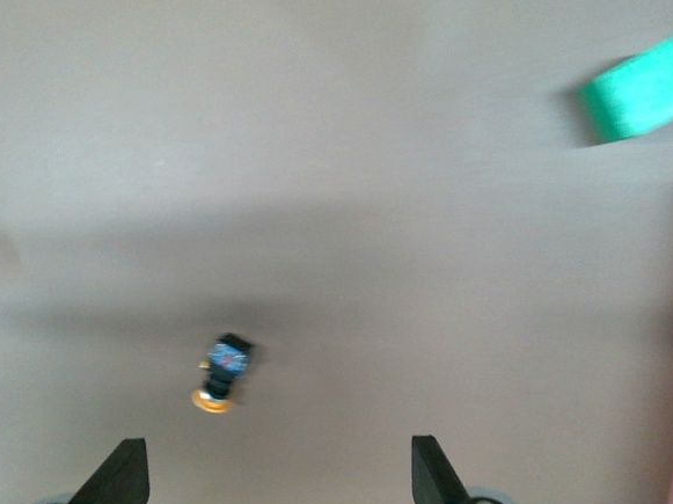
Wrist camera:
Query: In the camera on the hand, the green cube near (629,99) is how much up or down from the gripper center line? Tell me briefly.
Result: It's 16.6 cm up.
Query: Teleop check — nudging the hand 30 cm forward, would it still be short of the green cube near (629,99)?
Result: no
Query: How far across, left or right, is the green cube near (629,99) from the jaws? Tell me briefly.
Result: Roughly 23.2 cm to the right.
